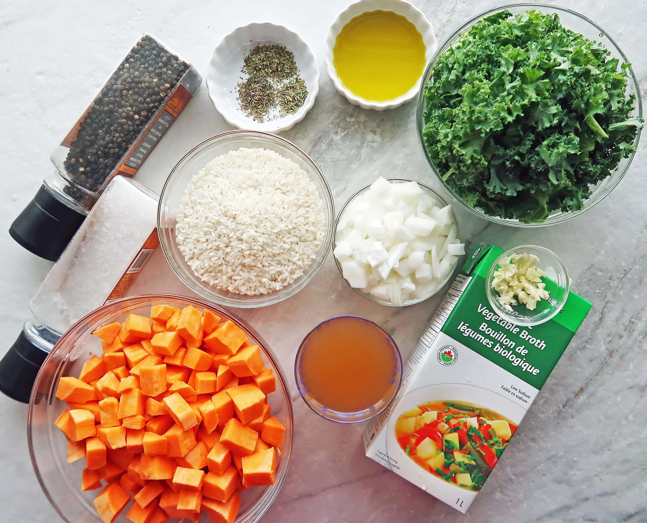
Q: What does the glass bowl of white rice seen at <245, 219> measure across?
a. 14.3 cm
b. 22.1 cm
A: a. 14.3 cm
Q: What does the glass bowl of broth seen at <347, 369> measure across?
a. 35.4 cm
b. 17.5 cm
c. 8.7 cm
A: c. 8.7 cm
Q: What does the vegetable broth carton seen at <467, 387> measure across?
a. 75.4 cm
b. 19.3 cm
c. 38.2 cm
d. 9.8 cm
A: d. 9.8 cm
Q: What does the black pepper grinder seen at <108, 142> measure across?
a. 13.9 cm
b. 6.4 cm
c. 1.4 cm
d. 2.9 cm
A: b. 6.4 cm
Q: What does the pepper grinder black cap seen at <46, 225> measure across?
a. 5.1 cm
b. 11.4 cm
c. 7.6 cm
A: a. 5.1 cm
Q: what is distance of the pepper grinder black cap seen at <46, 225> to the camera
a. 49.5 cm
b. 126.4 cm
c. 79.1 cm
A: a. 49.5 cm
